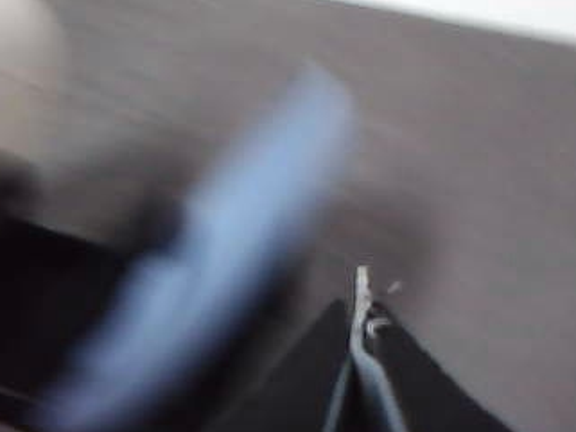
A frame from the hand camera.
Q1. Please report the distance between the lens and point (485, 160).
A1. 568 mm

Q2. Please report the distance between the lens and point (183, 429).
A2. 370 mm

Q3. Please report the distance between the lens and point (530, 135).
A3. 591 mm

